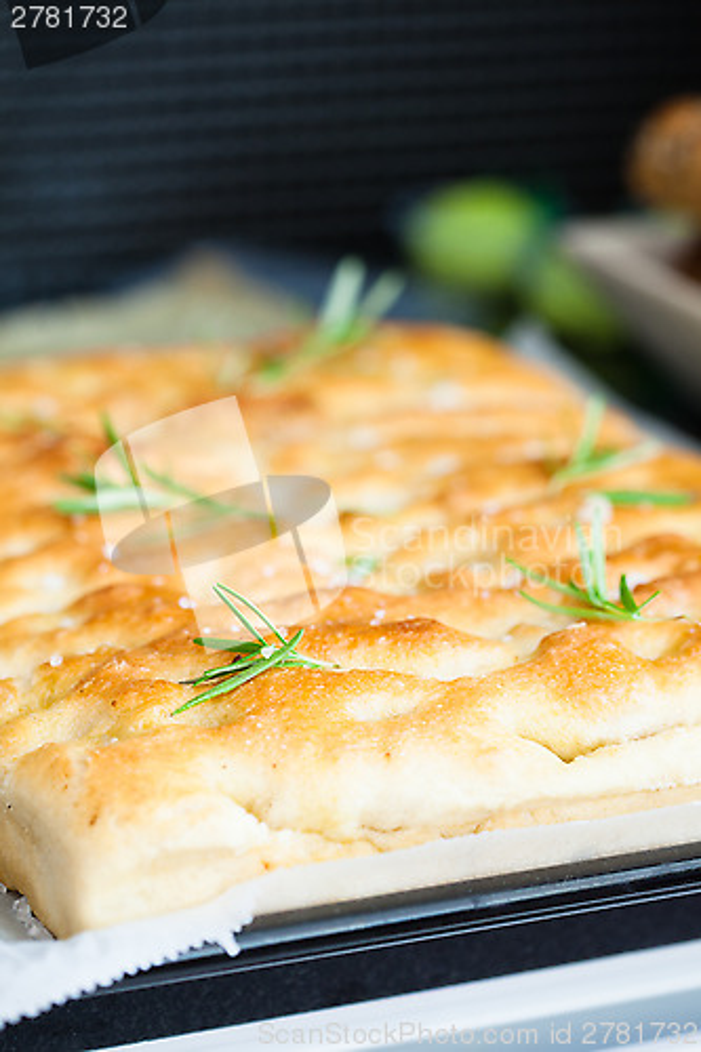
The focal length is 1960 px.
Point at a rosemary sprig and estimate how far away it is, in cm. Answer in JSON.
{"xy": [133, 489], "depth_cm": 46.8}
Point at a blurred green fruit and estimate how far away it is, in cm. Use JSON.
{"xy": [474, 234], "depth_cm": 72.3}
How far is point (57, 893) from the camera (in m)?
0.382
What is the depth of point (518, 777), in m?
0.394
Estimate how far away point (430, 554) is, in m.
0.452
